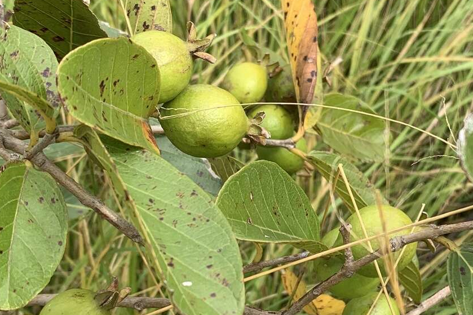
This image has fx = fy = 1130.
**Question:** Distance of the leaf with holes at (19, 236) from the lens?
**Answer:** approx. 42.8 cm

